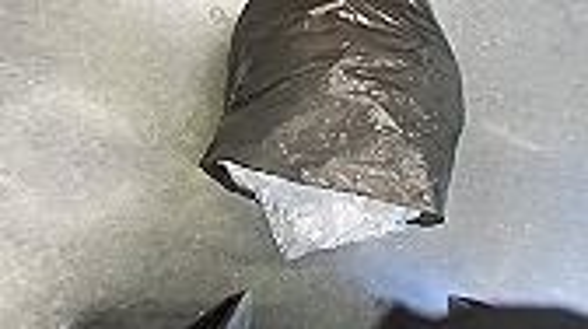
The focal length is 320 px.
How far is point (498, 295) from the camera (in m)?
0.78
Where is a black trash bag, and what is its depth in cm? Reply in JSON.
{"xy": [334, 141], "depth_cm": 26.0}
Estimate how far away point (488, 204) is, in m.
0.72
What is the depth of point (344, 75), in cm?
26.2
